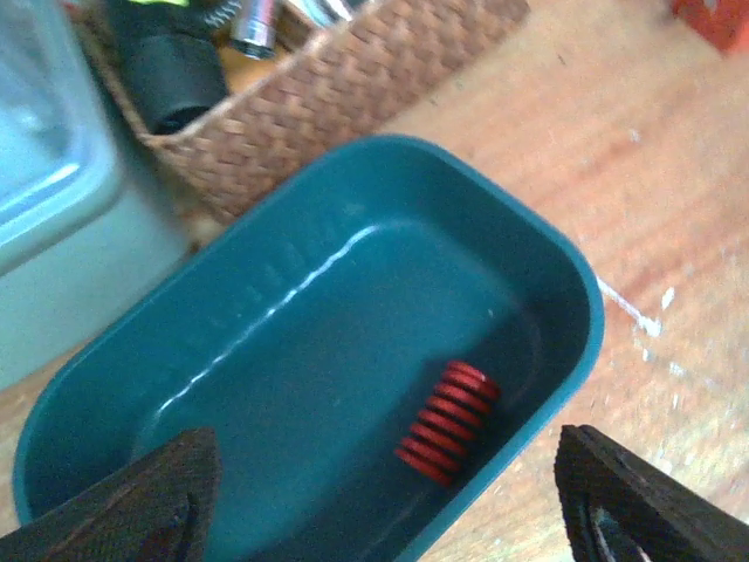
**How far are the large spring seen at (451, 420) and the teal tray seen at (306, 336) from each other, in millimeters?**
98 millimeters

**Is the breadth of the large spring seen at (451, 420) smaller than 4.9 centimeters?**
Yes

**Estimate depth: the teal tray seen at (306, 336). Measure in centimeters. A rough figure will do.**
26 centimeters

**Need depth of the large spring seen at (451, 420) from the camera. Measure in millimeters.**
211 millimeters

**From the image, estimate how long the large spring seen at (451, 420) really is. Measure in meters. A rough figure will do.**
0.05 meters

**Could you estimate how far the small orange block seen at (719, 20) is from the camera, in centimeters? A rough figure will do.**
29 centimeters

